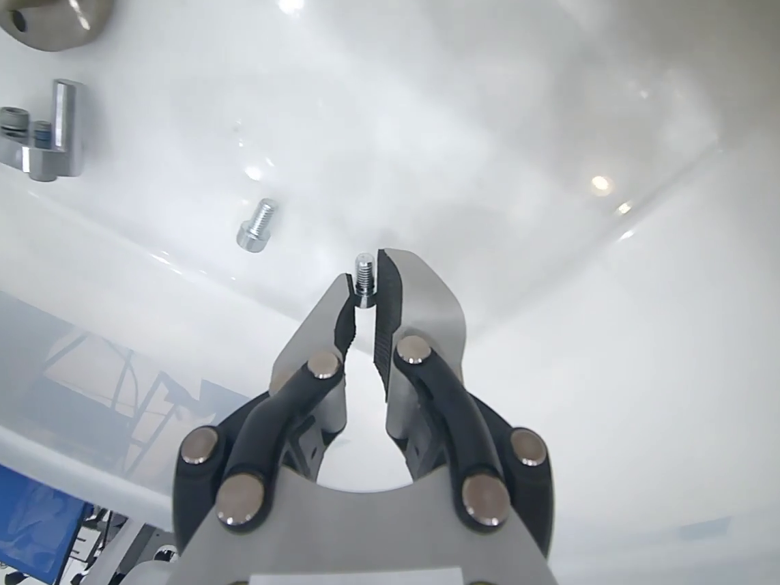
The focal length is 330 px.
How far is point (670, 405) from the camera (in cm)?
18.5
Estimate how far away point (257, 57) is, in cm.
10.1
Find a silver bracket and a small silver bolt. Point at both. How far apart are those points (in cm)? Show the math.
Silver bracket: pixel (25, 138), depth ≈ 11.7 cm
Small silver bolt: pixel (364, 272), depth ≈ 11.5 cm
Difference across the image ≈ 14.1 cm
Depth difference = 11.7 − 11.5 = 0.2 cm
Distance = √(difference across the image² + depth difference²) = √(14.1² + 0.2²) = 14.1 cm
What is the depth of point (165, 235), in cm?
15.9
